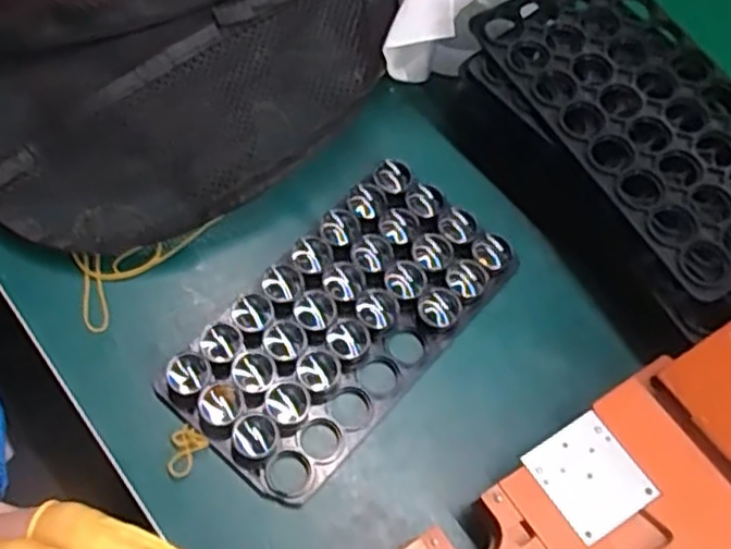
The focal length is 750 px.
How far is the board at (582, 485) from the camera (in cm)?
34.6
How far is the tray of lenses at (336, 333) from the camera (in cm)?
40.3
